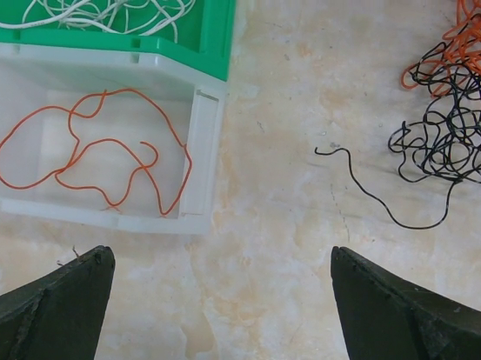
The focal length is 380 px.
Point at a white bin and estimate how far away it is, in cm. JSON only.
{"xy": [26, 77], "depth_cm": 30.1}
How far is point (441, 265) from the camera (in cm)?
30.1
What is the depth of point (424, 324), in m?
0.079
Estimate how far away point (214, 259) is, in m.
0.326
